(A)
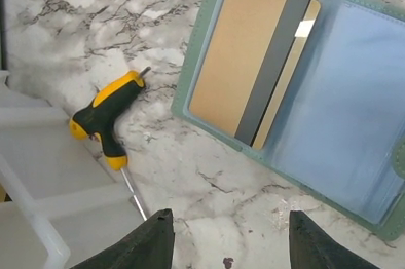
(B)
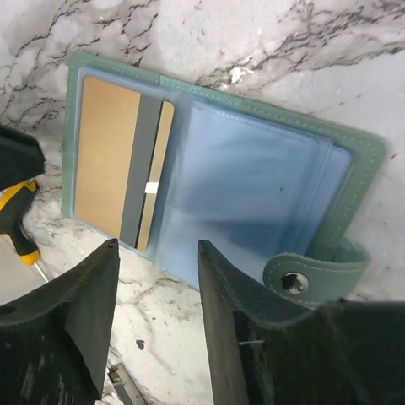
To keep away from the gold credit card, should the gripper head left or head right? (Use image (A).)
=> left
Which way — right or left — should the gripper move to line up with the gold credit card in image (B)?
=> left
